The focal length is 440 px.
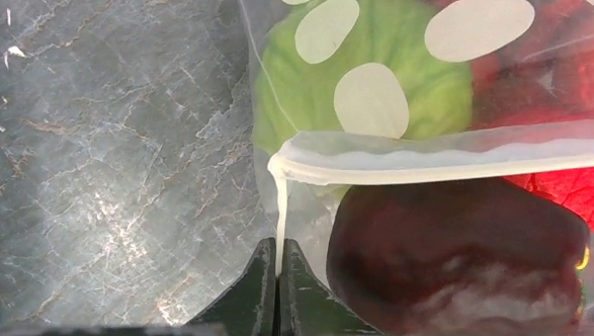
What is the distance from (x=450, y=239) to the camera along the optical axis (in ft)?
0.425

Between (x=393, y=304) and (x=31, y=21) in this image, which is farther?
(x=31, y=21)

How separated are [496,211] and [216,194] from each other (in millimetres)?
170

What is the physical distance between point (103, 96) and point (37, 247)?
0.095m

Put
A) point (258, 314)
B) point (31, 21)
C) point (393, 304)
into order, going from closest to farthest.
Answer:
point (258, 314), point (393, 304), point (31, 21)

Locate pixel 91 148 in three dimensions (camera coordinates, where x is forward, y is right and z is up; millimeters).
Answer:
(245, -116, 11)

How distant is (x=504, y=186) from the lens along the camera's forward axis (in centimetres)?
13.7

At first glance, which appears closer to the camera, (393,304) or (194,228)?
(393,304)

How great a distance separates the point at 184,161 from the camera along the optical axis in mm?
257

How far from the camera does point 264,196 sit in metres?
0.270

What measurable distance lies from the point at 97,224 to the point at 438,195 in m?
0.197

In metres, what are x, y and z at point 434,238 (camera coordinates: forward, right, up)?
(0.132, 0.041, -0.021)

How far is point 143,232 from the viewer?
0.840 ft

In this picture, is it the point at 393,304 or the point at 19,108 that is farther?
the point at 19,108

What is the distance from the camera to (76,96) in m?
0.240

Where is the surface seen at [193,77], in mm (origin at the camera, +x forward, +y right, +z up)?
(253, -59, 52)

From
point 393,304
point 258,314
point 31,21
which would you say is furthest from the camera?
point 31,21

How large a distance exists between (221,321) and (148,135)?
19.1 centimetres

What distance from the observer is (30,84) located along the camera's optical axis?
0.768 ft

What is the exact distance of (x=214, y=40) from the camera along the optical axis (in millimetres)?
253

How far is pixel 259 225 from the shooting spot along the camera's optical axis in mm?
271

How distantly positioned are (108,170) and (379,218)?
172 millimetres

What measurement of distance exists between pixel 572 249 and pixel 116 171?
0.221 meters
